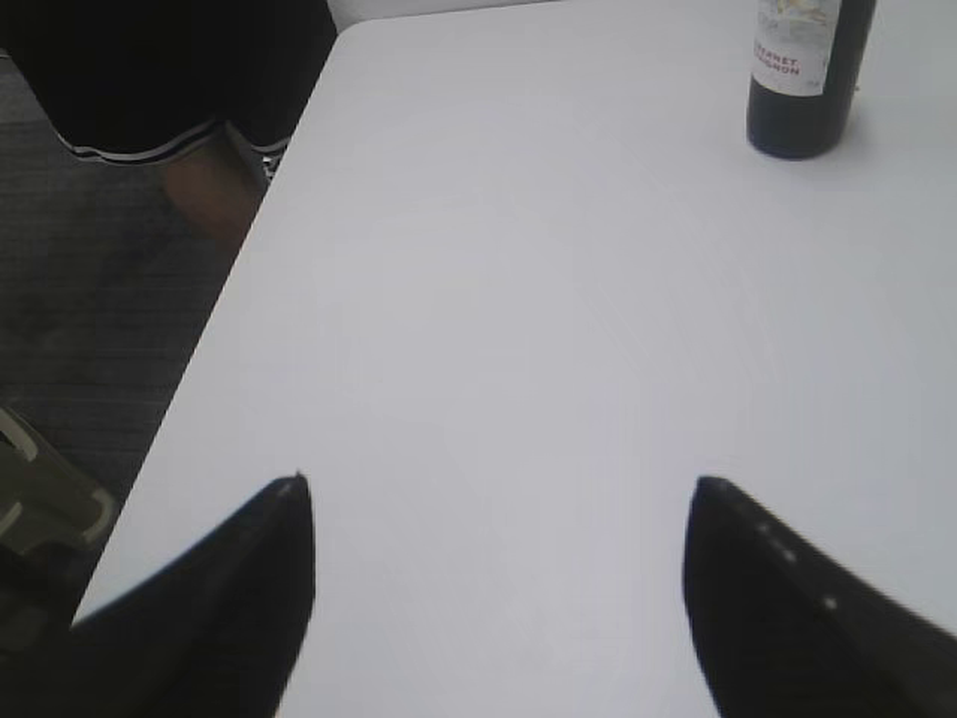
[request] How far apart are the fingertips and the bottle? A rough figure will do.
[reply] Approx. 332 mm
